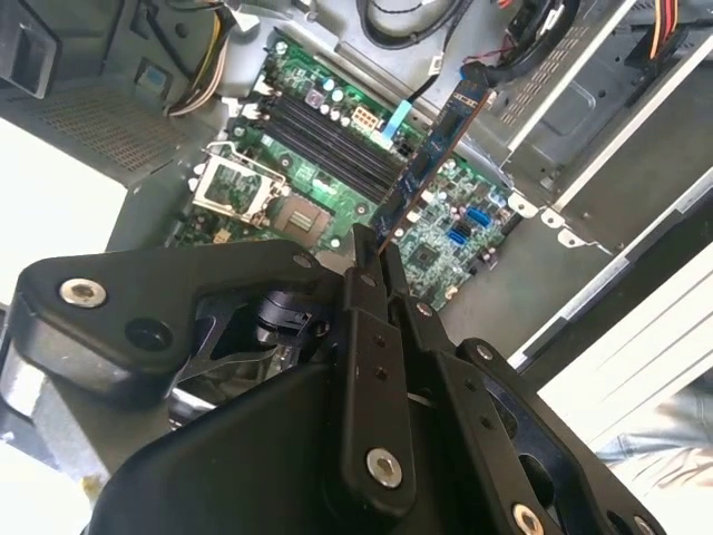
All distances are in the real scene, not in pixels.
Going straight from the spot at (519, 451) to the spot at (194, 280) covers 8 cm.
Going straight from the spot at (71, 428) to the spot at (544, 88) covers 24 cm.
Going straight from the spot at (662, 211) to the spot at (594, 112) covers 16 cm.
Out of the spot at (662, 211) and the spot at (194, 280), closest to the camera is the spot at (194, 280).
